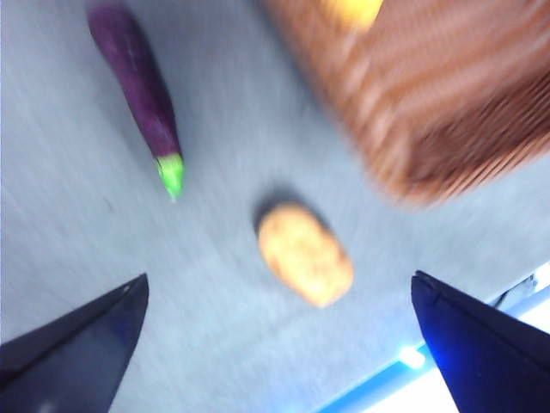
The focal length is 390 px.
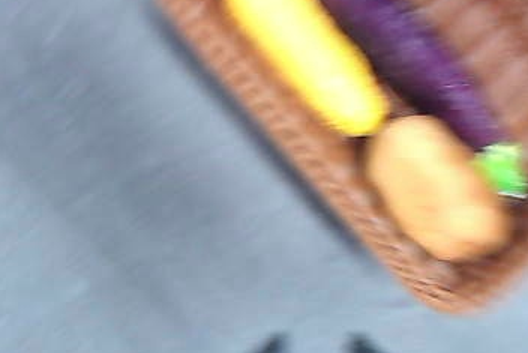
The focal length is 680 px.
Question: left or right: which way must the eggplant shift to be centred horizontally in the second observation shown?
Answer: left

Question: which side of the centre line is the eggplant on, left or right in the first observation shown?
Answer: left

